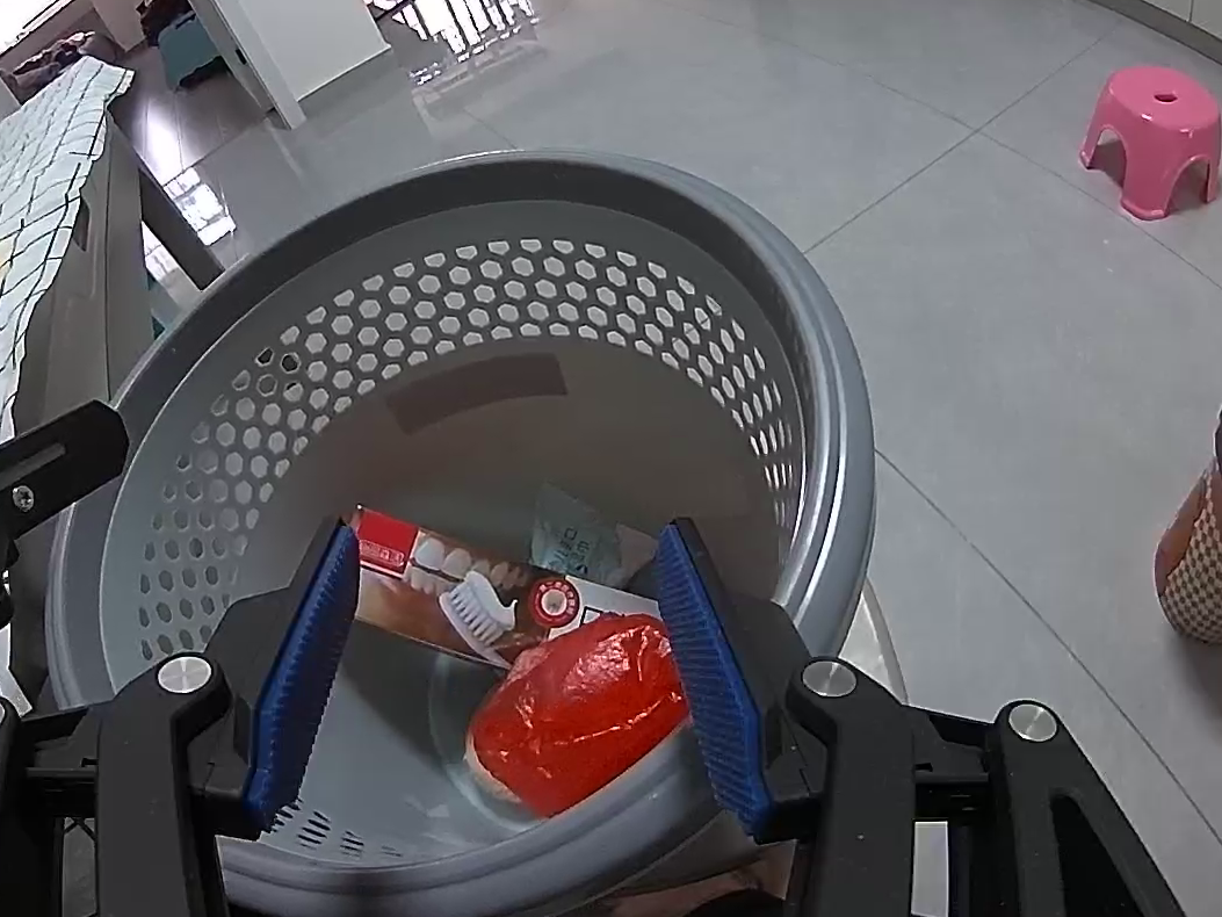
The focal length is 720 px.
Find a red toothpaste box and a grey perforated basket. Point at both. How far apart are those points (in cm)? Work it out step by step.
Red toothpaste box: at (441, 591), depth ≈ 31.8 cm
Grey perforated basket: at (486, 330), depth ≈ 32.5 cm
Gap across the image ≈ 12.2 cm
Depth gap = 32.5 − 31.8 = 0.7 cm
Total distance = √(gap across the image² + depth gap²) = √(12.2² + 0.7²) = 12.2 cm
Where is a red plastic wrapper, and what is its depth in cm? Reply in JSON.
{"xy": [595, 697], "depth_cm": 21.8}
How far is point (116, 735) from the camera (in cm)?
6.0
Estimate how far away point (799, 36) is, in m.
1.61
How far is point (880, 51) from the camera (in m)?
1.46
